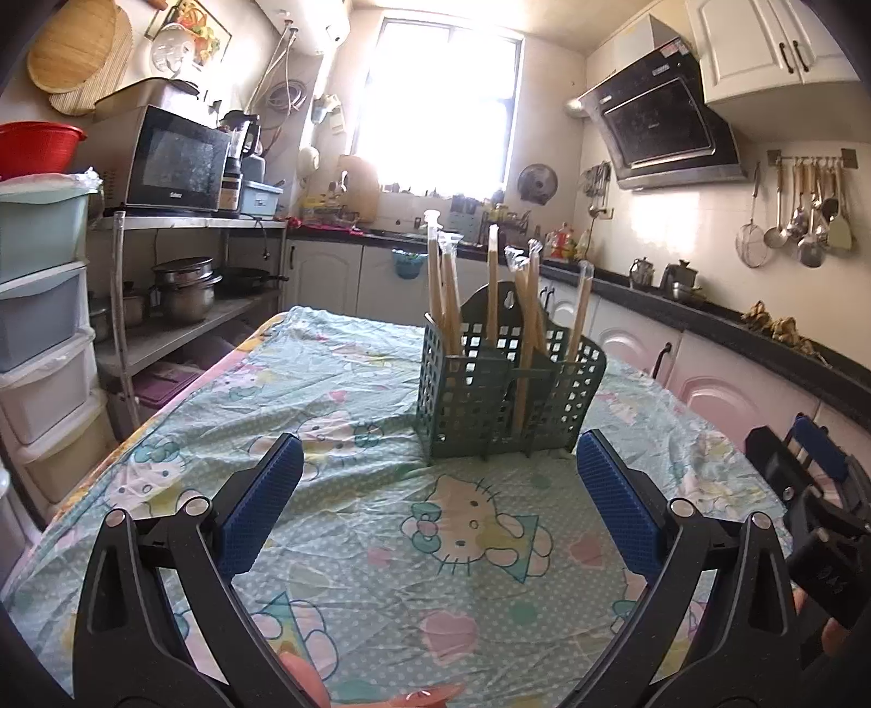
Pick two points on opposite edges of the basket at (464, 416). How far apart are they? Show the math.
Actual size ≈ 17.4 cm
Edge pixels: (509, 282), (511, 451)
Size in the image = √((511 − 509)² + (451 − 282)²) = 169 px
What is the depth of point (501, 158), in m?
2.139
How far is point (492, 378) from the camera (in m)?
0.283
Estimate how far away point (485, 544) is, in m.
0.208
